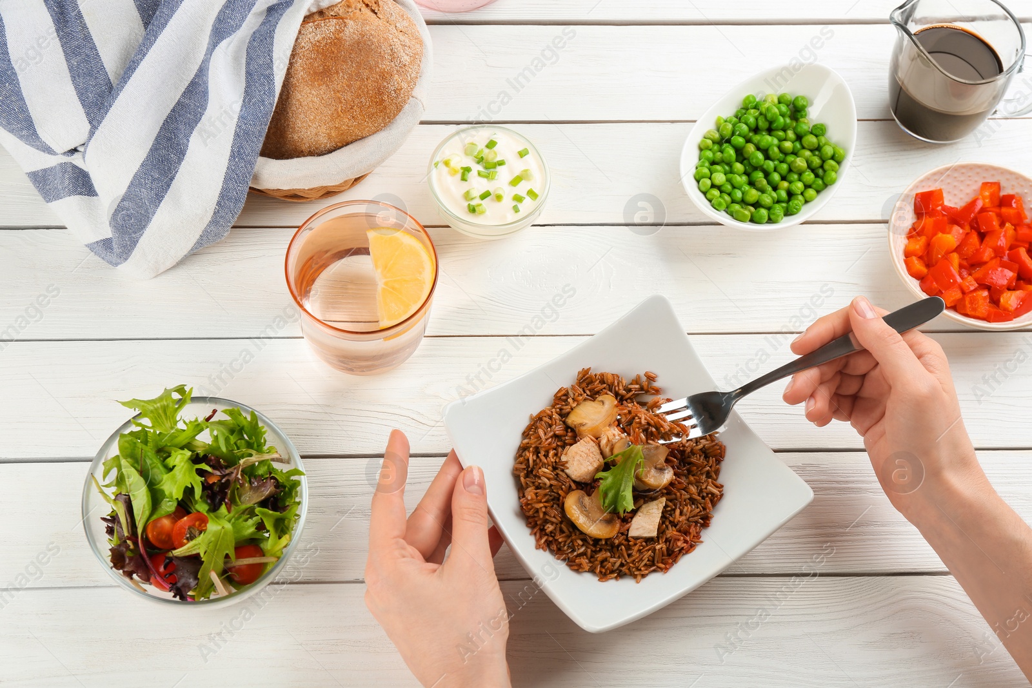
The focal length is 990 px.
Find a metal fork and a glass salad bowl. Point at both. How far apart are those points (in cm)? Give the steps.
Metal fork: pixel (722, 403), depth: about 64.8 cm
Glass salad bowl: pixel (103, 507), depth: about 63.0 cm
Gap across the image: about 40.4 cm
Depth gap = 64.8 - 63.0 = 1.8 cm
Straight-line distance = sqrt(gap across the image^2 + depth gap^2) = sqrt(40.4^2 + 1.8^2) = 40.4 cm
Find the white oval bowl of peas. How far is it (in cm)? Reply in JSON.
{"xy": [772, 147], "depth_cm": 74.6}
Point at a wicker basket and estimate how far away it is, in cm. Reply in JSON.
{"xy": [309, 192], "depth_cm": 70.2}
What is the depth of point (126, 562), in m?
0.598
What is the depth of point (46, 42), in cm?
64.7
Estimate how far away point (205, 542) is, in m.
0.577
